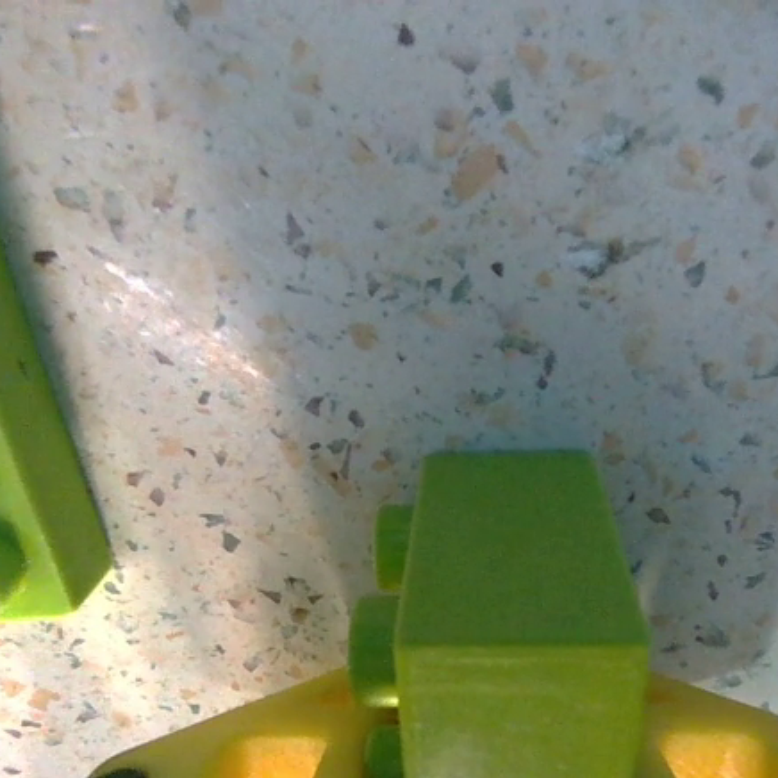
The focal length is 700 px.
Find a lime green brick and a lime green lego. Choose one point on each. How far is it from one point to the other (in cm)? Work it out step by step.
Lime green brick: pixel (521, 632), depth ≈ 5.7 cm
Lime green lego: pixel (6, 543), depth ≈ 7.3 cm
Difference across the image ≈ 5.3 cm
Depth difference = 7.3 − 5.7 = 1.6 cm
Distance = √(difference across the image² + depth difference²) = √(5.3² + 1.6²) = 5.5 cm
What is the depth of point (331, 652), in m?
0.091
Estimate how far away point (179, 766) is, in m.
0.064
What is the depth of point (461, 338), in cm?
7.4
